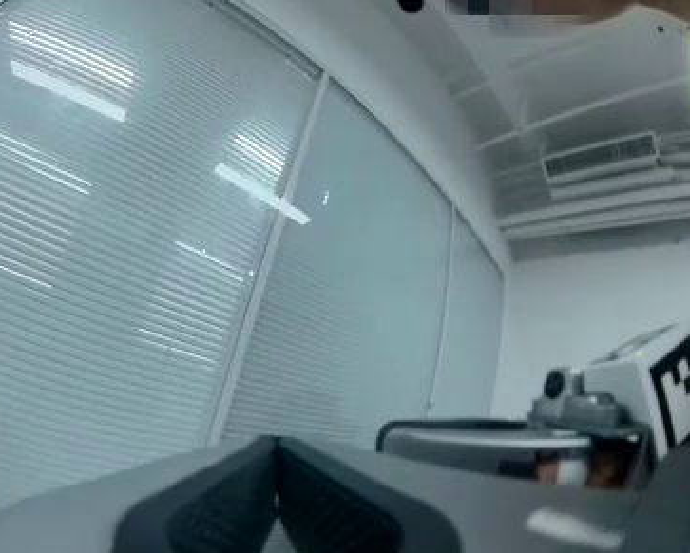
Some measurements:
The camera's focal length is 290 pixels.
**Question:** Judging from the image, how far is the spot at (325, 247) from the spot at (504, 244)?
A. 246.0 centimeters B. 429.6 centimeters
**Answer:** A

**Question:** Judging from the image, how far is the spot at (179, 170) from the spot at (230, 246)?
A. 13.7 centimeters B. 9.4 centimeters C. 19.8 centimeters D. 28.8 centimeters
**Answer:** D

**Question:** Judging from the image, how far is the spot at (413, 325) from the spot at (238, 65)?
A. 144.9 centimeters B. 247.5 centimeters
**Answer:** A

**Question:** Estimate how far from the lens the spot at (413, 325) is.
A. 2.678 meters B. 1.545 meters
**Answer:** B

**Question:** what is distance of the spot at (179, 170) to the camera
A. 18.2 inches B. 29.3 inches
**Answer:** B

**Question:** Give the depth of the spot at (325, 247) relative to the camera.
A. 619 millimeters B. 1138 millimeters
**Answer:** B

